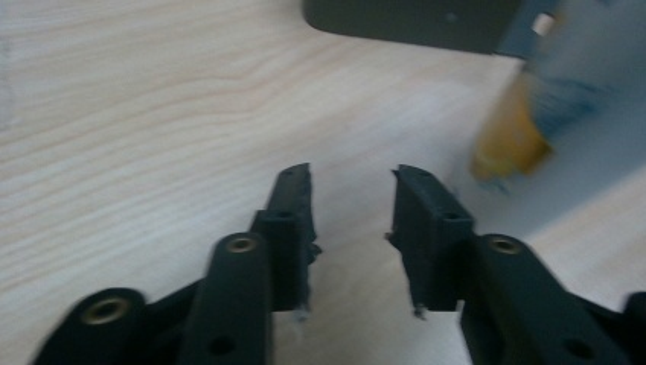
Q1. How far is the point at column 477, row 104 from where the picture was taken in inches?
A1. 7.0 inches

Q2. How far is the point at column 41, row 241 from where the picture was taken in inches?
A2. 5.4 inches

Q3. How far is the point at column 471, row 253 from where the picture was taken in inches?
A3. 2.8 inches

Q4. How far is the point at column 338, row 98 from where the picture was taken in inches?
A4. 7.0 inches

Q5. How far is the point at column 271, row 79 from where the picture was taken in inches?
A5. 7.2 inches

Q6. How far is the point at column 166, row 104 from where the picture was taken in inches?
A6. 6.8 inches

